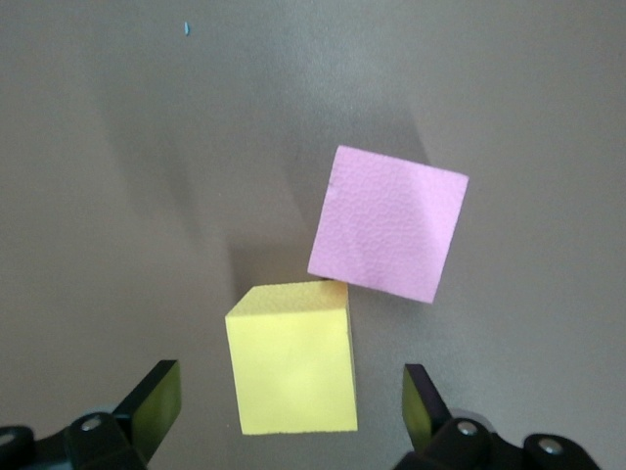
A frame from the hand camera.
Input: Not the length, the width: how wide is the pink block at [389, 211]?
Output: 2.3 inches
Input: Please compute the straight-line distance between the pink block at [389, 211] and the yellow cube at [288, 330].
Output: 3.0 inches
